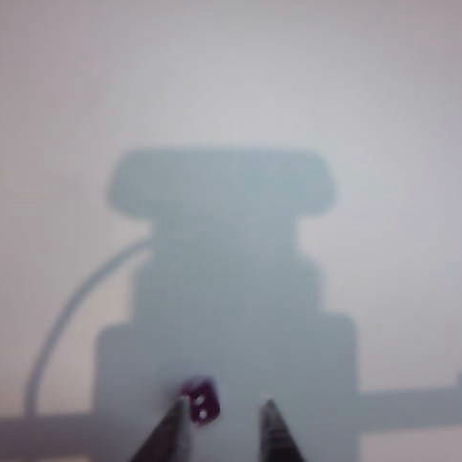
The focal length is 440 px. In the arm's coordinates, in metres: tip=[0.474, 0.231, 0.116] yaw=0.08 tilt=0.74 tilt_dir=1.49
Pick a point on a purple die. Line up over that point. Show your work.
Purple die: at (202, 403)
Spot straight below the gripper: (215, 361)
Gap right in the image ≈ -0.004 m
Gap up in the image ≈ -0.013 m
Image right, in the arm's axes = (cos(yaw), sin(yaw)) = (cos(0.08), sin(0.08)) = (0.997, 0.080)
Image up, in the arm's axes = (-sin(yaw), cos(yaw)) = (-0.080, 0.997)
Move = gap right × image right + gap up × image up = -0.004 × (0.997, 0.080) + (-0.013) × (-0.080, 0.997) = (-0.003, -0.013) m
Goal = tip + move = (0.474, 0.231) + (-0.003, -0.013) = (0.471, 0.218) m
Distance to move = √((-0.003)² + (-0.013)²) = 0.013 m
Lined up before moving (within 0.02 m)? 0.013 < 0.02, so yes
